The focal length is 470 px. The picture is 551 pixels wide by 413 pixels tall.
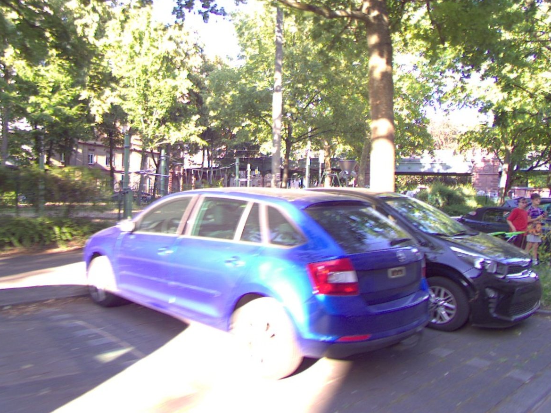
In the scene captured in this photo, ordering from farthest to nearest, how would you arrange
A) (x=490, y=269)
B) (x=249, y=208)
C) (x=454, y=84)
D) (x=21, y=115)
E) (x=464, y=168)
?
(x=464, y=168) > (x=454, y=84) > (x=21, y=115) > (x=490, y=269) > (x=249, y=208)

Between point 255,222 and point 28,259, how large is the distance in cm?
521

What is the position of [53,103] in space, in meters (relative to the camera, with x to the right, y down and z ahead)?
(-10.70, -4.77, 21.17)

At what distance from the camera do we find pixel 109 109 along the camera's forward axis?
35142mm

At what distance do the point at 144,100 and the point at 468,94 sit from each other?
2385 centimetres

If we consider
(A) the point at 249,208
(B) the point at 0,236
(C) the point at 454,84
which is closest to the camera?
(A) the point at 249,208

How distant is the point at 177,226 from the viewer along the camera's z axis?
15.0 feet

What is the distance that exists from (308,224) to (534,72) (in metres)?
18.1

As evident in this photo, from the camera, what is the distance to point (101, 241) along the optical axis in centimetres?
535

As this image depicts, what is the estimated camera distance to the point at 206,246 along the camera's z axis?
4.18 m

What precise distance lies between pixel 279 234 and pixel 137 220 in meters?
1.94

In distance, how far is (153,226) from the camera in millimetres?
4927

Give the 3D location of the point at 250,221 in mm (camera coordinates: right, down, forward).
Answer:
(-227, 124, 4035)

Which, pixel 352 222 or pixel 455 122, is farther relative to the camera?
pixel 455 122

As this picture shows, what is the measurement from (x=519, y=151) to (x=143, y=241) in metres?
41.3

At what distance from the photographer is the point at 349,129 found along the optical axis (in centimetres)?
2195

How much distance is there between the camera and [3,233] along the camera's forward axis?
27.3 ft

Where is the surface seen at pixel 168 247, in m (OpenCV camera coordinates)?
(-1.04, 0.39, 4.47)

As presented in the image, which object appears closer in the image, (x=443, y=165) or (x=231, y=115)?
(x=231, y=115)

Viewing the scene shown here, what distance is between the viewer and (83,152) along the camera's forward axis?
52.0m

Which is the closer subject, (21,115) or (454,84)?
(21,115)

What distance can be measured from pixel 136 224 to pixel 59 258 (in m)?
3.50

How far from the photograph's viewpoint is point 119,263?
17.0ft
